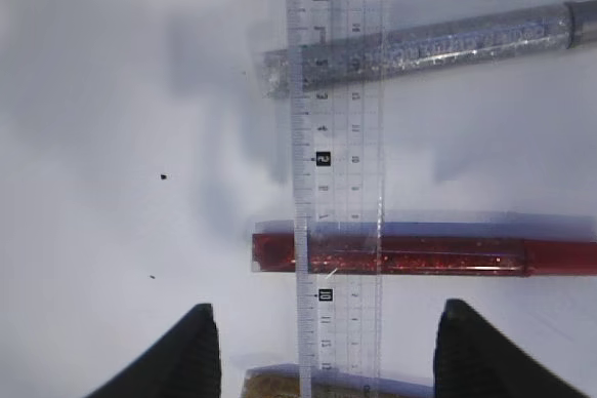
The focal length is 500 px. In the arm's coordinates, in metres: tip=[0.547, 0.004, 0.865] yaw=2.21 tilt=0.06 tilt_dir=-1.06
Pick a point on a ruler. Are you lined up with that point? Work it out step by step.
Ruler: at (335, 119)
Spot straight below the gripper: (331, 209)
Error right in the picture ~ 0.002 m
Error up in the picture ~ 0.032 m
Picture right, in the arm's axes = (cos(yaw), sin(yaw)) = (cos(2.21), sin(2.21)) = (-0.597, 0.803)
Picture up, in the arm's axes = (-sin(yaw), cos(yaw)) = (-0.803, -0.597)
Move = error right * picture right + error up * picture up = 0.002 * (-0.597, 0.803) + 0.032 * (-0.803, -0.597) = (-0.027, -0.017) m
Target = tip + move = (0.547, 0.004) + (-0.027, -0.017) = (0.520, -0.013) m
Length of the move = sqrt((-0.027)**2 + (-0.017)**2) = 0.032 m
Lined up (within 0.02 m)? 0.032 >= 0.02, so no
